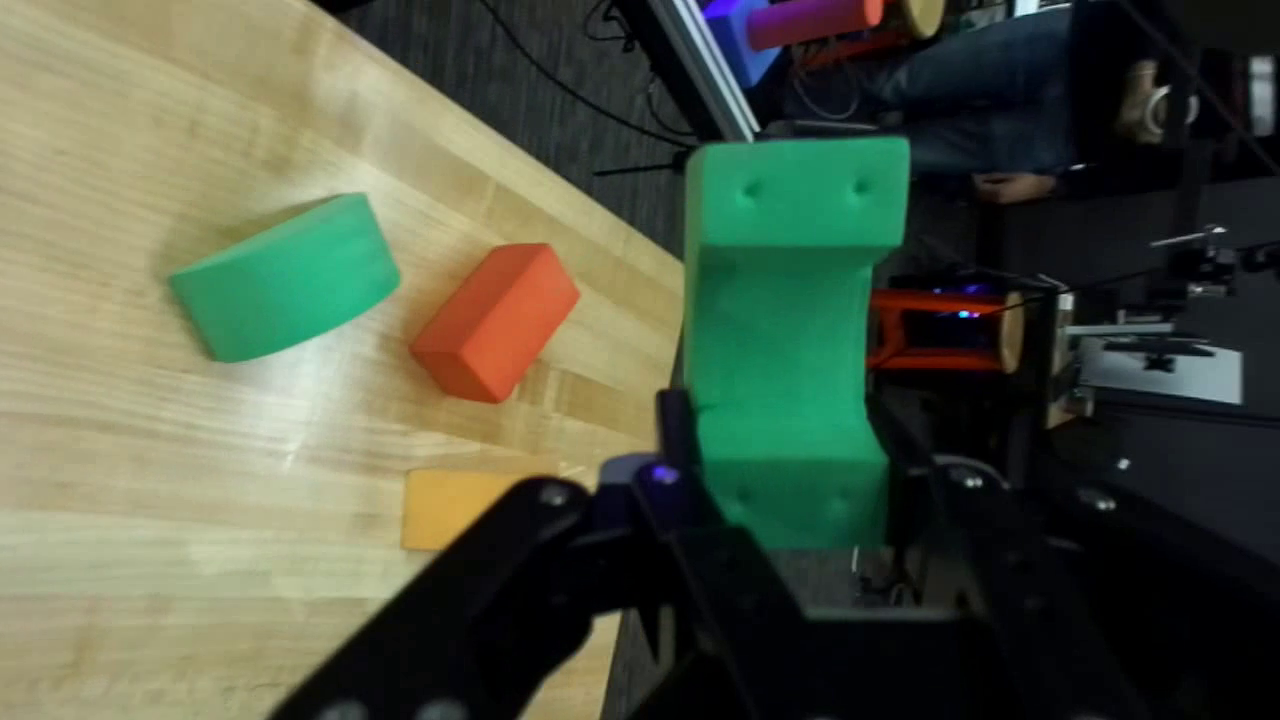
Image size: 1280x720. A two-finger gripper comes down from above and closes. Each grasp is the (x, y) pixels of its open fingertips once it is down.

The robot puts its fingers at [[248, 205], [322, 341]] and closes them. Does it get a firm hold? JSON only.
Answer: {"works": true}

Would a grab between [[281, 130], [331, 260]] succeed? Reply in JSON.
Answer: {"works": false, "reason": "finger_hits_object"}

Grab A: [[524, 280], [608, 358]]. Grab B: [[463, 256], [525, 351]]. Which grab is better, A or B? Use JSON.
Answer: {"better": "B", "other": "finger_hits_object"}

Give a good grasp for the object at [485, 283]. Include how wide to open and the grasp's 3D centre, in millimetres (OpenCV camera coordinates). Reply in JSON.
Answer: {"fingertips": [[466, 408], [500, 232]], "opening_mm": 90, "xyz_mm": [-78, -20, 364]}

